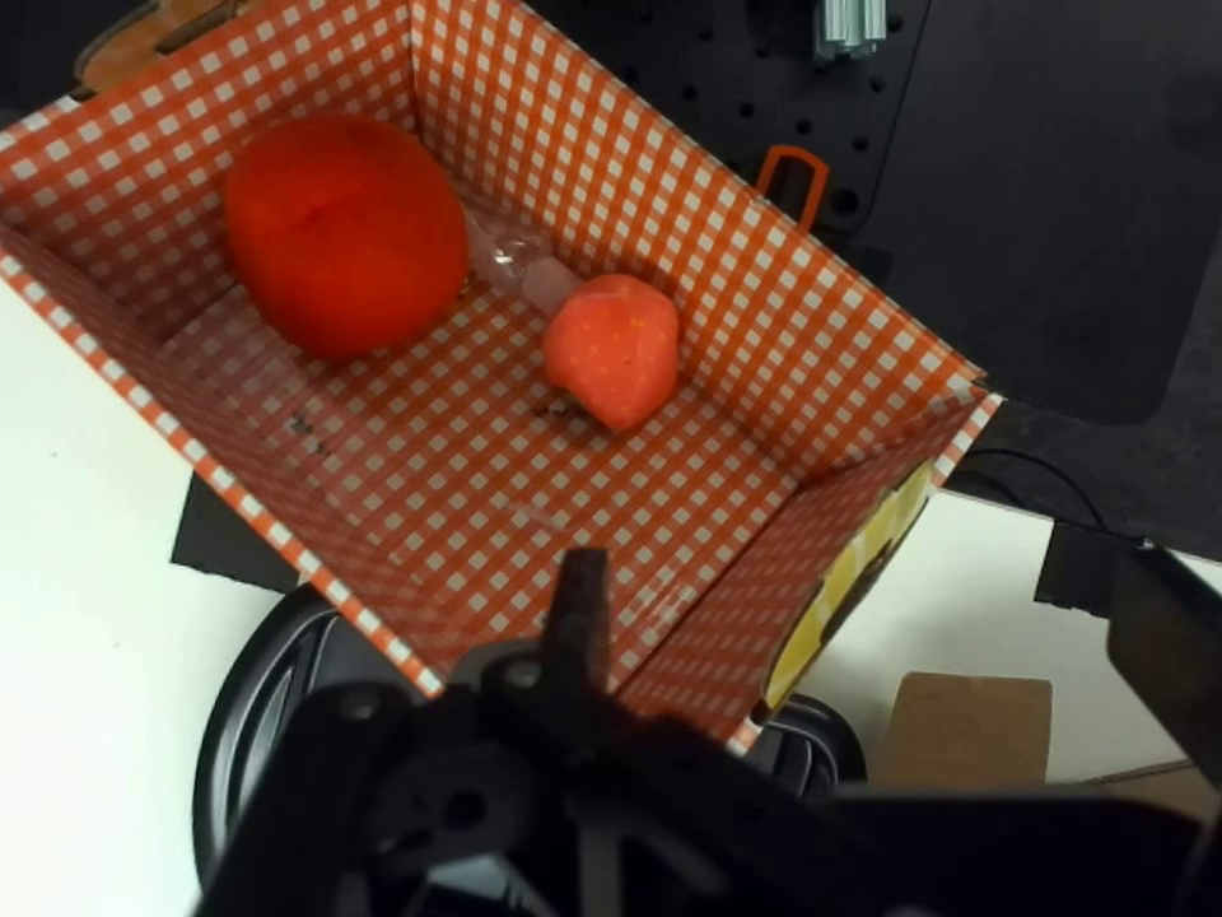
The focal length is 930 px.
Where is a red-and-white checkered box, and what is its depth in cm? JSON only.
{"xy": [495, 508], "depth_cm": 34.2}
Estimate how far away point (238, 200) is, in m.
0.291
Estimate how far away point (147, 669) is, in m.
0.375
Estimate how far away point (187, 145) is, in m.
0.296
